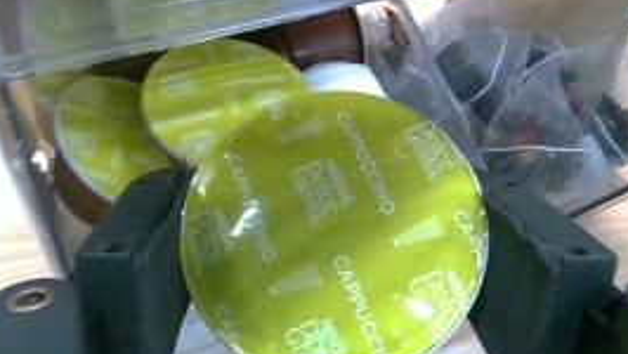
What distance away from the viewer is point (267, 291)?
8.1 centimetres

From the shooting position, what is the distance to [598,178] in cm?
20.6

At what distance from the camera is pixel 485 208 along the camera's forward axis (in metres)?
0.092

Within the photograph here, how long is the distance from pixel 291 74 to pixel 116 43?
2.20 inches

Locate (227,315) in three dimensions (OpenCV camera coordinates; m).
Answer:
(-0.014, 0.022, 0.081)

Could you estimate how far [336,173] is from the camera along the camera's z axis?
0.085 meters

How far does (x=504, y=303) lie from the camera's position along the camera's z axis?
0.285ft

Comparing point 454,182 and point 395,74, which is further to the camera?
point 395,74

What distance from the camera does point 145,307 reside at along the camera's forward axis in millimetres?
73

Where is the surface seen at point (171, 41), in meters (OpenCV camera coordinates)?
(-0.038, -0.036, 0.136)

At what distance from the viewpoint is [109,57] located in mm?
129

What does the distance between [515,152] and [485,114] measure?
0.038 metres

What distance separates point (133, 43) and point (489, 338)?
4.23 inches

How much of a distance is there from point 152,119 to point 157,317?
7.8cm

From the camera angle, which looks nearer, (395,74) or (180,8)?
(180,8)

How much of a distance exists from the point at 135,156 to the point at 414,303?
0.350 feet

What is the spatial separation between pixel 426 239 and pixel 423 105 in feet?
0.420

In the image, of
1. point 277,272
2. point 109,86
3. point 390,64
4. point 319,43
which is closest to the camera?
point 277,272

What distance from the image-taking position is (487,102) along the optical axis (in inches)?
9.07

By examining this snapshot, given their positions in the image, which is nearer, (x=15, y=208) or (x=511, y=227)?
(x=511, y=227)

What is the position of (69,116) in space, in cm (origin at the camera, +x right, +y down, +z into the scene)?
(-7.3, -1.8, 15.0)

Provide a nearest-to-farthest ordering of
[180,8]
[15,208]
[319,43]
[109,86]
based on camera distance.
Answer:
[180,8]
[109,86]
[319,43]
[15,208]

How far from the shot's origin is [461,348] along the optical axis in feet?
0.722
